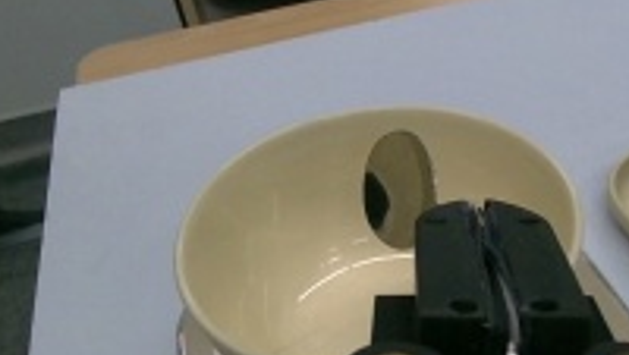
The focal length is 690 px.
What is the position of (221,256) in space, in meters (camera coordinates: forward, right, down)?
(0.226, -0.029, 0.026)

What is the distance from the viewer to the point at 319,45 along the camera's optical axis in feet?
1.44

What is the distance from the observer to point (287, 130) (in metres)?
0.25

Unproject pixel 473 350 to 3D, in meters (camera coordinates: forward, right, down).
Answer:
(0.078, 0.019, 0.020)

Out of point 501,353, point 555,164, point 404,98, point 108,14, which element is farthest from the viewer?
point 108,14

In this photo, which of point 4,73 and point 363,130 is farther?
point 4,73

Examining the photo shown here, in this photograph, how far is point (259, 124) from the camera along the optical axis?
38.2 cm

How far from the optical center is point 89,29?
4.749 ft

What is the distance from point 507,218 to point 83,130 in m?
0.34

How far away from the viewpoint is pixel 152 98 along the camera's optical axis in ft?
1.38

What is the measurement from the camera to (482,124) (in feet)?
0.77

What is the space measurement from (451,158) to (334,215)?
0.05m

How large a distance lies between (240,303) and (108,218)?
0.442 feet

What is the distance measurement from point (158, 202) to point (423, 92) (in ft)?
0.50

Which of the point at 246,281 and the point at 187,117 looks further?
the point at 187,117

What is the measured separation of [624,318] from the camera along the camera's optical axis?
0.729ft

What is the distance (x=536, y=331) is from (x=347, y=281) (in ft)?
0.60

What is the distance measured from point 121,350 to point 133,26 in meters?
1.28

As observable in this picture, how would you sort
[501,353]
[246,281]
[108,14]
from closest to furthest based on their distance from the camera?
1. [501,353]
2. [246,281]
3. [108,14]

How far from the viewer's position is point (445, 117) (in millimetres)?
244

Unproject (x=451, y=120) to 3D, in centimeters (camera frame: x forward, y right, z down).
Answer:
(24.3, 5.0, -2.0)

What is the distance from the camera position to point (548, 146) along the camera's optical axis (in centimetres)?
32.8

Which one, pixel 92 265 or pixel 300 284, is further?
pixel 92 265
